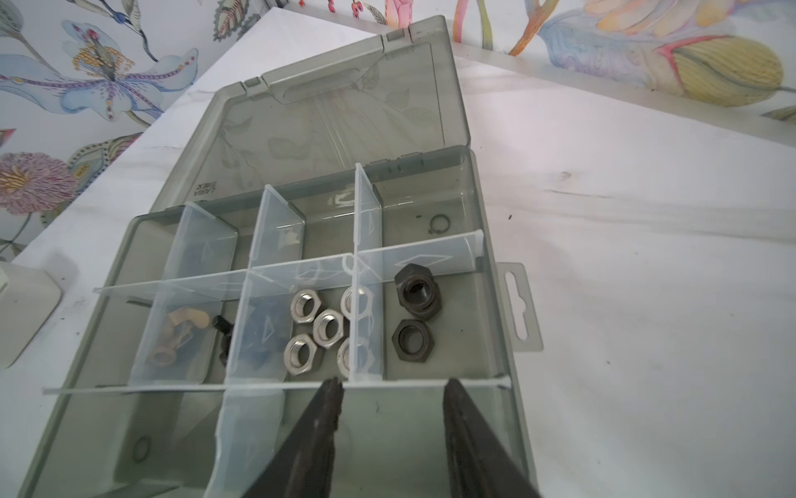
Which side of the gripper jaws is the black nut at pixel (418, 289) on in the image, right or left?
right
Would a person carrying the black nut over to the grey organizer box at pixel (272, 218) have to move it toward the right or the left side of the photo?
left
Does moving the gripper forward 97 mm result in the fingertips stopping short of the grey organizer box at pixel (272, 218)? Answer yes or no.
yes
